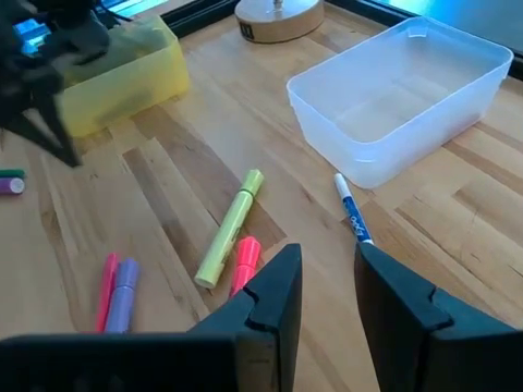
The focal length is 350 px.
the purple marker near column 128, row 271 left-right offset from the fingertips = 155 mm left
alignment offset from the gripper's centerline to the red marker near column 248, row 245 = 52 mm left; 87 mm down
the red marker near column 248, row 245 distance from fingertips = 193 mm
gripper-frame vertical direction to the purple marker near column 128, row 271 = down
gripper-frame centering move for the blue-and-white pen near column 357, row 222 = 39 mm right; 71 mm down
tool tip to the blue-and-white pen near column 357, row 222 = 194 mm
